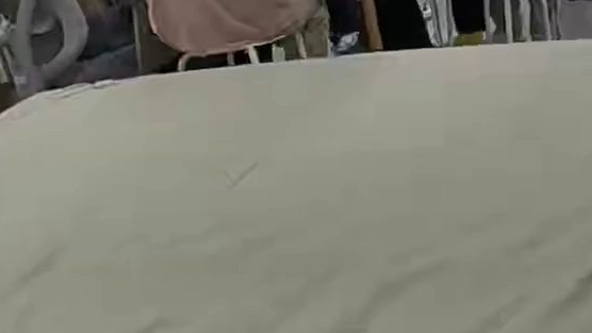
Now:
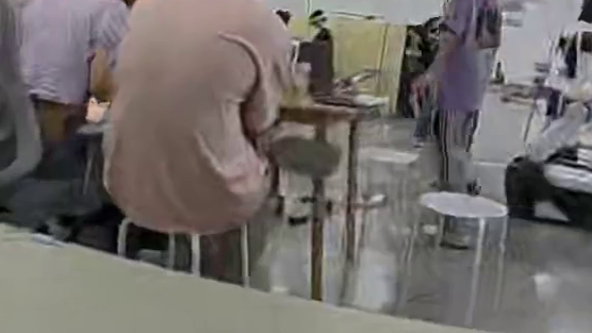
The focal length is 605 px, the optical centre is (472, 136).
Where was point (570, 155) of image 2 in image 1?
out of view
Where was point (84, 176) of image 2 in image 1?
[134, 38]
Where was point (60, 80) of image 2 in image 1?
out of view
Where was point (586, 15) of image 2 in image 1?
out of view
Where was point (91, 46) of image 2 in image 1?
out of view
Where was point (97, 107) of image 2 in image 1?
out of view
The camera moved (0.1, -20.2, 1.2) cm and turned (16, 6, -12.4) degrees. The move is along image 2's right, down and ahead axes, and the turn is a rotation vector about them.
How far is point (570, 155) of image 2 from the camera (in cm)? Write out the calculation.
Same point in image 1: out of view, so can't triangulate
Depth by eye ≈ 428.6 cm
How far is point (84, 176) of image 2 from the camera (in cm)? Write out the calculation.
Same point in image 1: (134, 38)
Lens distortion: too large to triangulate
Depth by eye ≈ 162.3 cm
